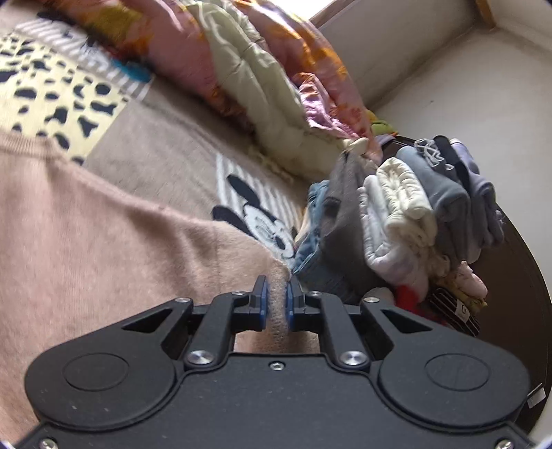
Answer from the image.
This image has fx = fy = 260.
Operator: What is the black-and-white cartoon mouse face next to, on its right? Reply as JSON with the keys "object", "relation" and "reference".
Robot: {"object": "cartoon mouse face", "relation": "next to", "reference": "pile of folded clothes"}
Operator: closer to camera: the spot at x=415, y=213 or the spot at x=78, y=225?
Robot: The spot at x=78, y=225
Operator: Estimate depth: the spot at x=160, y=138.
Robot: 31.8 centimeters
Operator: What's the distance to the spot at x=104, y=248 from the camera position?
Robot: 15.9 centimeters
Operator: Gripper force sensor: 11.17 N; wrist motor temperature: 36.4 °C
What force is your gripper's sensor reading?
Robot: The gripper force sensor reads 11.17 N.
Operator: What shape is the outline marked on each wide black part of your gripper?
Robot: An oval.
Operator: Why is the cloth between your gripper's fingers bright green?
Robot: It isn't green; it's pinkish-beige.
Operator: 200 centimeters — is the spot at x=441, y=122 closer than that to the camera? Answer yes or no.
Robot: Yes
